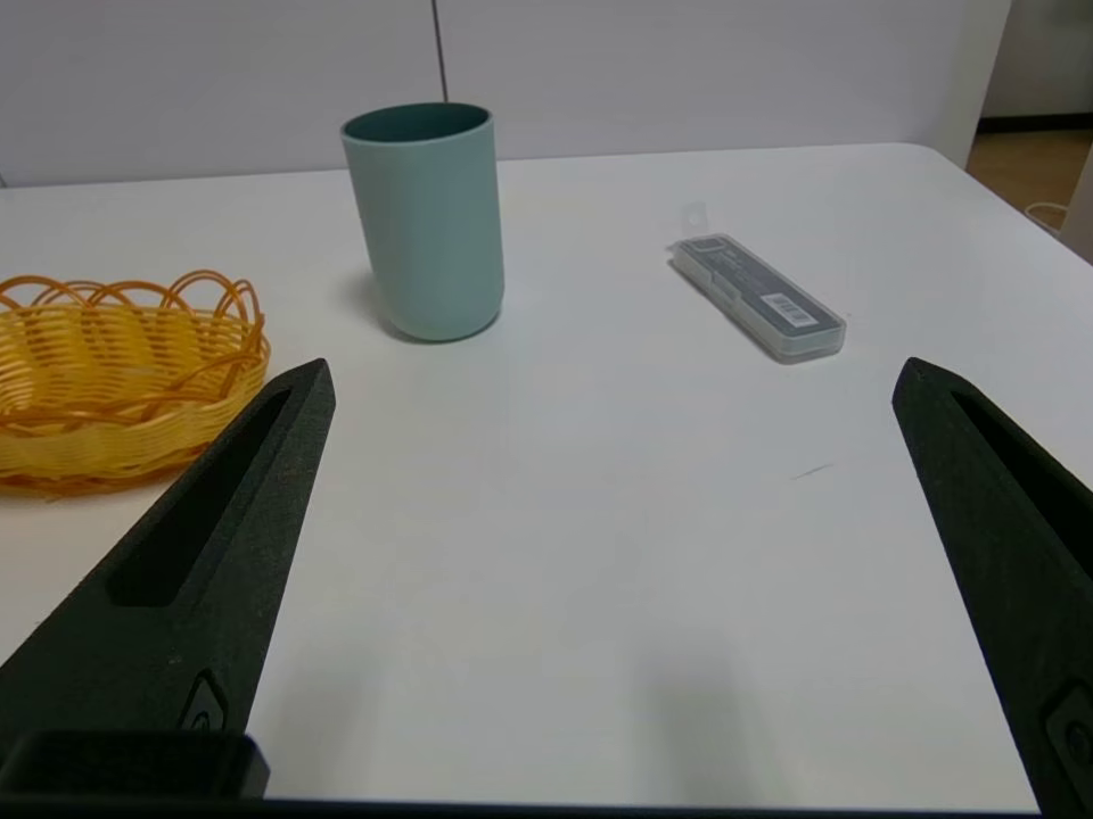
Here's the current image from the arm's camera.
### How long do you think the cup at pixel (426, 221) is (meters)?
around 0.122 m

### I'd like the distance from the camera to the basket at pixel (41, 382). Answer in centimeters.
around 35.2 cm

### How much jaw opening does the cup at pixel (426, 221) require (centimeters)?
around 6.6 cm

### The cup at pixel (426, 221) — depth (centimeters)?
around 34.3 cm

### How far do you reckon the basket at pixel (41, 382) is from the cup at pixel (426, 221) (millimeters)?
around 201 mm

